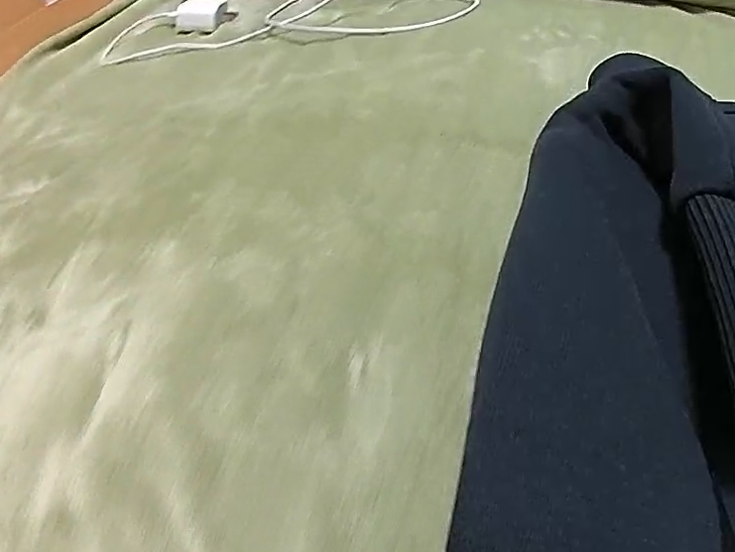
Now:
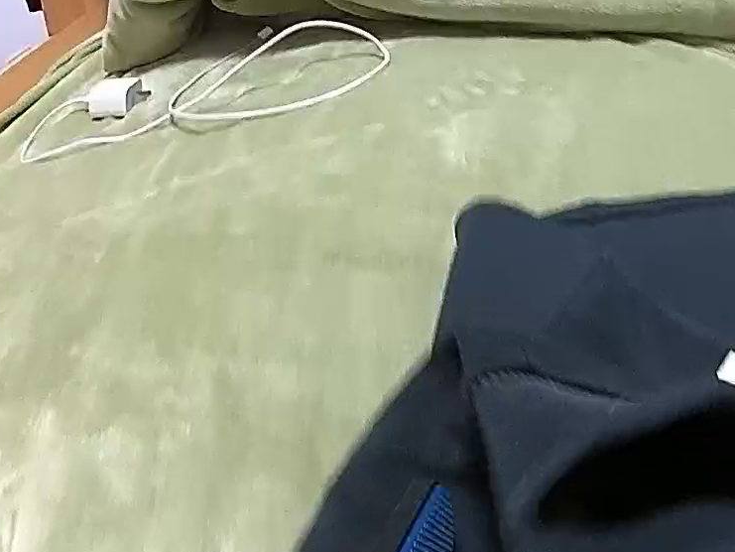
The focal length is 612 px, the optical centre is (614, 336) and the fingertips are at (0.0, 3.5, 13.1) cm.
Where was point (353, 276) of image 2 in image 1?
[480, 152]
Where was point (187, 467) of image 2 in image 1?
[331, 280]
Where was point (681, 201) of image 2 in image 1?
out of view
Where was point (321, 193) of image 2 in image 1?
[437, 93]
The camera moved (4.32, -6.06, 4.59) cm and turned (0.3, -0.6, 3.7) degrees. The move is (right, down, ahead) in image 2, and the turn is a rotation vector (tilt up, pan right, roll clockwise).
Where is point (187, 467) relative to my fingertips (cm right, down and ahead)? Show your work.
Match in image 1: (331, 280)
Lens distortion: too large to triangulate
Estimated depth ≈ 17.7 cm
Right of the camera ≈ -15.4 cm
Down from the camera ≈ 4.7 cm
From the fingertips = (right, down, depth) - fingertips = (-15.4, 4.7, 17.7) - (0.0, 3.5, 13.1) = (-15.4, 1.2, 4.6) cm
Between the fingers? no
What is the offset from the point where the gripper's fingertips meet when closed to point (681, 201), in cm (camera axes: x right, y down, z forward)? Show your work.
Match in image 1: out of view, so can't triangulate
Estimated depth ≈ 29.1 cm
Right of the camera ≈ 3.3 cm
Down from the camera ≈ -6.6 cm
From the fingertips = (right, down, depth) - fingertips = (3.3, -6.6, 29.1) - (0.0, 3.5, 13.1) = (3.3, -10.1, 16.0) cm
Between the fingers? no
